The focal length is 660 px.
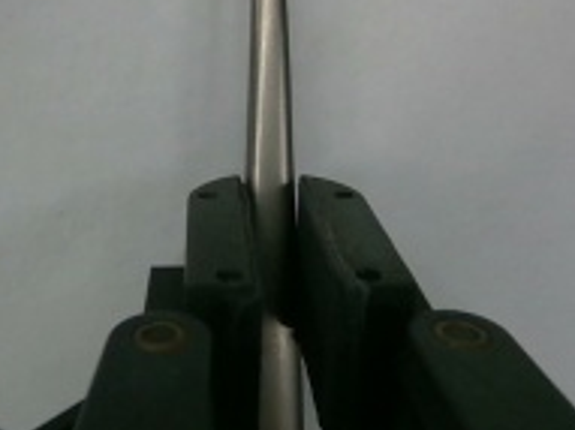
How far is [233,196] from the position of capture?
0.091 metres

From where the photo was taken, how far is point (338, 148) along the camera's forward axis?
0.398 ft

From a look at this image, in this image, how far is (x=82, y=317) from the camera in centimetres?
11.6

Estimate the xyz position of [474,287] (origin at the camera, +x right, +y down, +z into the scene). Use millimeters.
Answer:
(34, 13, 127)

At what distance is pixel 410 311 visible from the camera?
7.6 centimetres

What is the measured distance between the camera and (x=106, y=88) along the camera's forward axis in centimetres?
11.4

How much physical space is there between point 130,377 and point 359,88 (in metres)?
0.076

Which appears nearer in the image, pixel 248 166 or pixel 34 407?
pixel 248 166

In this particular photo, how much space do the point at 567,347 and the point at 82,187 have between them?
3.77 inches

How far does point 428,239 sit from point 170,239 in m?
0.048

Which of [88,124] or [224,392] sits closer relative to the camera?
[224,392]

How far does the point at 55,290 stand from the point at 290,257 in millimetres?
48

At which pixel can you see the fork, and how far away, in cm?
(266,52), 9.5 cm

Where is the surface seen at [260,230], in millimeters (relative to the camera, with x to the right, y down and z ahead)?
(-4, 2, 93)

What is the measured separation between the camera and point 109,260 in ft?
0.382

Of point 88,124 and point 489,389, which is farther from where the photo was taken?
point 88,124

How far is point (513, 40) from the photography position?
0.125 metres

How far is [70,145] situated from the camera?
0.114 metres
